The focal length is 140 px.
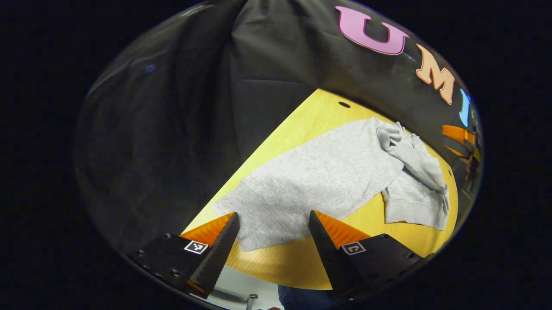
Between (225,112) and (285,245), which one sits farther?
(225,112)

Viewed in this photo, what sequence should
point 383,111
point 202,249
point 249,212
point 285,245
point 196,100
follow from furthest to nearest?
point 383,111 > point 196,100 > point 249,212 > point 285,245 > point 202,249

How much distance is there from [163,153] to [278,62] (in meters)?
0.57

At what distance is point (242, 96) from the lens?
0.54 meters

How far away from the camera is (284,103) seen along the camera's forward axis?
59.0 centimetres

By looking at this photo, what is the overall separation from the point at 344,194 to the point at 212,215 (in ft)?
0.65

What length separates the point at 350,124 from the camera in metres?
0.35

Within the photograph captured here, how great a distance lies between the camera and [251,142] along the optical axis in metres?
0.76

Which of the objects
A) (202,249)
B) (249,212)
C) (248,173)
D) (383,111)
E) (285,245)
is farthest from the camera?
(383,111)

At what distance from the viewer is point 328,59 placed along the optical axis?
0.41 meters

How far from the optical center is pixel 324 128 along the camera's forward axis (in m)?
0.32

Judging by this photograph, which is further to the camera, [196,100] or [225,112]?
[225,112]

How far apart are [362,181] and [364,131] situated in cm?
20.7

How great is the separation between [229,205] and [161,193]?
366mm

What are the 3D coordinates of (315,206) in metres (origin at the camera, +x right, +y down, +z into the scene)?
(0.055, 0.078, 0.180)

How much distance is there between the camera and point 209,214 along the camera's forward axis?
155 millimetres

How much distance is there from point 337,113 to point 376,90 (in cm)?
29.6

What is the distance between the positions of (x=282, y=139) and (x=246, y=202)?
0.16m

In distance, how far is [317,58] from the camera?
41.8 cm

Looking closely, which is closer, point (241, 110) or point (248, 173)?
point (248, 173)

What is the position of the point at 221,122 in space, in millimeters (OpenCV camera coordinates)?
(-238, -177, 553)

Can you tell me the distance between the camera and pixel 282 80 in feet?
1.66

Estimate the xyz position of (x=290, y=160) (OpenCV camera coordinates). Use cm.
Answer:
(2.4, 0.4, 23.4)
